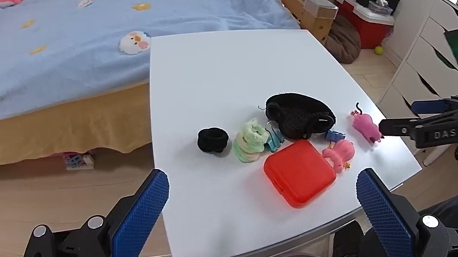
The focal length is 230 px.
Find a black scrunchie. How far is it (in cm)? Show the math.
Pixel: (213, 141)
Edge pixels: (197, 139), (227, 141)
Size in pixels = √((227 − 197)² + (141 − 139)²) = 30 px
Real size ≈ 3.3 cm
Distance = focal length × real size ÷ size in pixels = 230 × 3.3 ÷ 30 = 25.3 cm
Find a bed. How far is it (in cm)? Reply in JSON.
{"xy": [71, 23], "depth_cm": 53.5}
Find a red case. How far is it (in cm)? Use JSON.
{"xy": [298, 174], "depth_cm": 23.0}
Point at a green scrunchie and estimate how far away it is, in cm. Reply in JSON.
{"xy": [250, 142], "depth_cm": 24.7}
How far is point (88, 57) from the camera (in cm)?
41.5
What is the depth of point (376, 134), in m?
0.299
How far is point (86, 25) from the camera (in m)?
0.532
